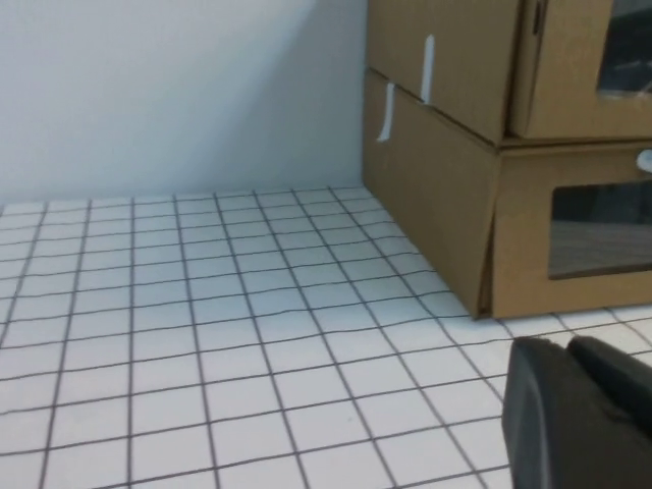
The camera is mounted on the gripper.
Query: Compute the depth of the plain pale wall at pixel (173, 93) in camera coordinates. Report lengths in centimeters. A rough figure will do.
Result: 64 cm
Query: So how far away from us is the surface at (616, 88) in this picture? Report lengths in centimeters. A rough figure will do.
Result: 40 cm
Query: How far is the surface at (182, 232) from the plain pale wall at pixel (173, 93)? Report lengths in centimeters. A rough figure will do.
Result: 15 cm
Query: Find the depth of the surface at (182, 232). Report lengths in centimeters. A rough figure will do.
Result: 60 cm
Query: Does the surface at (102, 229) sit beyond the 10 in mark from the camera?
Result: yes
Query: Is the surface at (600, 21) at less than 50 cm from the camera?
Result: yes
